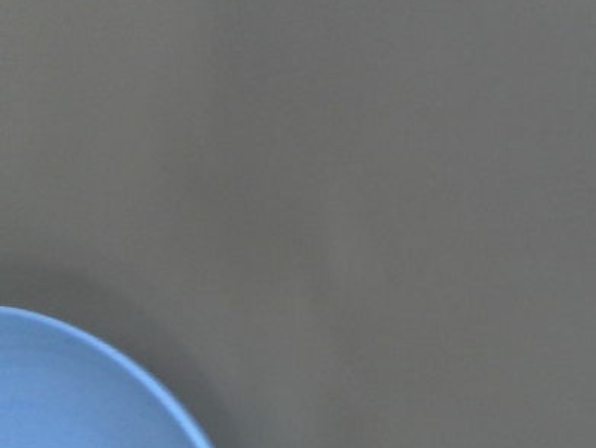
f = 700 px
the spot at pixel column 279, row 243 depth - 0.271 meters.
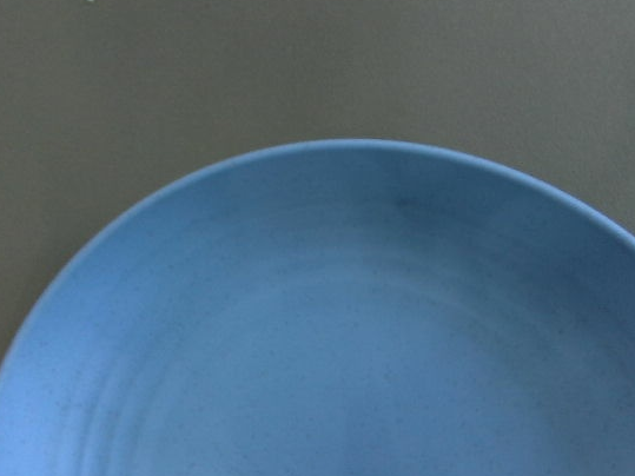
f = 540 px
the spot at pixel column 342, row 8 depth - 0.177 meters.
